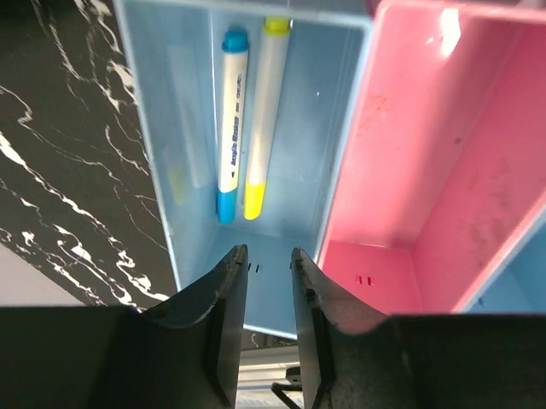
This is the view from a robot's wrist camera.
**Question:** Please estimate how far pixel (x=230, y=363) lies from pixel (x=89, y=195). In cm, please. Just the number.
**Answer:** 21.5

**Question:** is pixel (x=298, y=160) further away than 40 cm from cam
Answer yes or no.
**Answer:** no

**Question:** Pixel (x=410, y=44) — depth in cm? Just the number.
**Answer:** 15.4

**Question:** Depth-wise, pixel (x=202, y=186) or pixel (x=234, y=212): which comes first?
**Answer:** pixel (x=202, y=186)

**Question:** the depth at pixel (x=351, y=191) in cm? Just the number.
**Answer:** 21.1

